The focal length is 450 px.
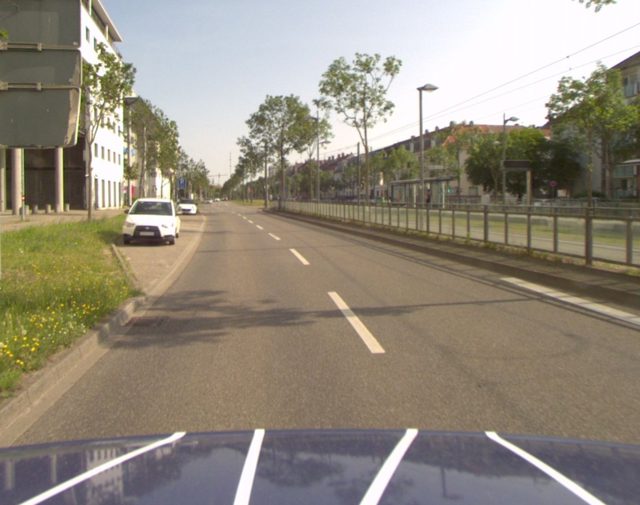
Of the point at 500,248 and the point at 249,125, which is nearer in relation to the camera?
the point at 500,248

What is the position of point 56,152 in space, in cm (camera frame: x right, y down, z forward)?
(-428, -159, 665)

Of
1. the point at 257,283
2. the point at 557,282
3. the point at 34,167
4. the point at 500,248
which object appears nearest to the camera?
the point at 557,282

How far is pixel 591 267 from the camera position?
26.2 ft

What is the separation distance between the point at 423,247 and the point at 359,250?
1.74 metres

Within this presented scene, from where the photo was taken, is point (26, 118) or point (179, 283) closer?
point (26, 118)

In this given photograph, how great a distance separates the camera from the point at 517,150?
49.1m

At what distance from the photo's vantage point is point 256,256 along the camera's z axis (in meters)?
12.5

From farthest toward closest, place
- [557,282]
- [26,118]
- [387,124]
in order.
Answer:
[387,124] > [557,282] > [26,118]

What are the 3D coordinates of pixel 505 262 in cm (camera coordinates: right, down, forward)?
(361, 15, 972)

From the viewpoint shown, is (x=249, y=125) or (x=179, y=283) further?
(x=249, y=125)

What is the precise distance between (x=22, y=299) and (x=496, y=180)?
6241 centimetres

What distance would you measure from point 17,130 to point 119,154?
48.7m

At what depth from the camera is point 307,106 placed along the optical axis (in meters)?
44.1

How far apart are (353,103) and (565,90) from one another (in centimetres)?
1045

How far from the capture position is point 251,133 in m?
43.7

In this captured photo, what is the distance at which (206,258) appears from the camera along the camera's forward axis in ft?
40.6

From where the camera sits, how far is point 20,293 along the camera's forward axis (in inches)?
254

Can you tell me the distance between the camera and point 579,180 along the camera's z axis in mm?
62839

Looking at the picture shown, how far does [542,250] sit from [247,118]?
35.0 metres

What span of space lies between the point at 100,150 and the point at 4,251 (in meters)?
36.2

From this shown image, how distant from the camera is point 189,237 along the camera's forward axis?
1839 cm

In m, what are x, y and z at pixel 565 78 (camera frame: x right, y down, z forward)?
(11.93, -8.69, 23.44)
